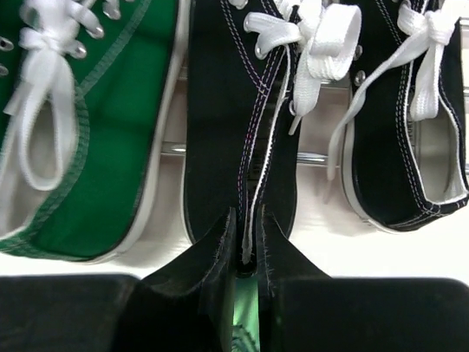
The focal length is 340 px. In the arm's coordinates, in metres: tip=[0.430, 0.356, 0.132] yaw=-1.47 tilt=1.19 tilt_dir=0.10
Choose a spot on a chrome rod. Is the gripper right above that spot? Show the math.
Chrome rod: pixel (170, 149)
Where the gripper would land: (253, 242)
Error right in the image ≈ -0.056 m
Error up in the image ≈ 0.060 m
Image right, in the arm's axes = (cos(yaw), sin(yaw)) = (cos(-1.47), sin(-1.47)) = (0.101, -0.995)
Image up, in the arm's axes = (-sin(yaw), cos(yaw)) = (0.995, 0.101)
Move = error right · image right + error up · image up = -0.056 · (0.101, -0.995) + 0.060 · (0.995, 0.101) = (0.054, 0.062) m
Goal = tip + move = (0.430, 0.356) + (0.054, 0.062) = (0.484, 0.418) m
Distance to move = √(0.054² + 0.062²) = 0.082 m
Lined up (within 0.02 m)? 0.082 ≥ 0.02, so no
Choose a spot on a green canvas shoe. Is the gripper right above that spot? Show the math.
Green canvas shoe: pixel (74, 186)
Where the gripper would land: (253, 242)
Error right in the image ≈ -0.087 m
Error up in the image ≈ 0.018 m
Image right, in the arm's axes = (cos(yaw), sin(yaw)) = (cos(-1.47), sin(-1.47)) = (0.101, -0.995)
Image up, in the arm's axes = (-sin(yaw), cos(yaw)) = (0.995, 0.101)
Move = error right · image right + error up · image up = -0.087 · (0.101, -0.995) + 0.018 · (0.995, 0.101) = (0.009, 0.088) m
Goal = tip + move = (0.430, 0.356) + (0.009, 0.088) = (0.439, 0.444) m
Distance to move = √(0.009² + 0.088²) = 0.088 m
Lined up (within 0.02 m)? 0.088 ≥ 0.02, so no
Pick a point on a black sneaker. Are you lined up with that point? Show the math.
Black sneaker: pixel (403, 173)
Where the gripper would land: (253, 242)
Error right in the image ≈ 0.075 m
Error up in the image ≈ 0.022 m
Image right, in the arm's axes = (cos(yaw), sin(yaw)) = (cos(-1.47), sin(-1.47)) = (0.101, -0.995)
Image up, in the arm's axes = (-sin(yaw), cos(yaw)) = (0.995, 0.101)
Move = error right · image right + error up · image up = 0.075 · (0.101, -0.995) + 0.022 · (0.995, 0.101) = (0.029, -0.072) m
Goal = tip + move = (0.430, 0.356) + (0.029, -0.072) = (0.459, 0.284) m
Distance to move = √(0.029² + (-0.072)²) = 0.078 m
Lined up (within 0.02 m)? 0.078 ≥ 0.02, so no
